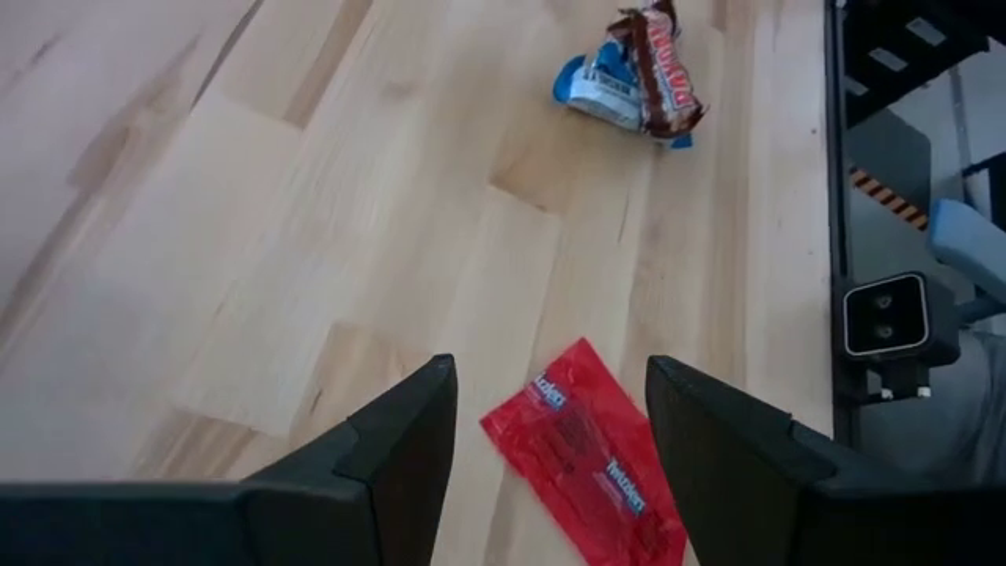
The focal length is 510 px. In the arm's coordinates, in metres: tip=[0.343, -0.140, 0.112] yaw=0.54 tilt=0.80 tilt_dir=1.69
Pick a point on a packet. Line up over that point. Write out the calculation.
Packet: pixel (585, 470)
Spot straight below the gripper: (424, 428)
Gap right in the image ≈ 0.069 m
Gap up in the image ≈ -0.017 m
Image right, in the arm's axes = (cos(yaw), sin(yaw)) = (cos(0.54), sin(0.54)) = (0.858, 0.514)
Image up, in the arm's axes = (-sin(yaw), cos(yaw)) = (-0.514, 0.858)
Move = gap right * image right + gap up * image up = 0.069 * (0.858, 0.514) + (-0.017) * (-0.514, 0.858) = (0.068, 0.021) m
Target = tip + move = (0.343, -0.140) + (0.068, 0.021) = (0.411, -0.119) m
Distance to move = sqrt(0.068^2 + 0.021^2) = 0.071 m
Lined up already (within 0.02 m)? 0.071 >= 0.02, so no
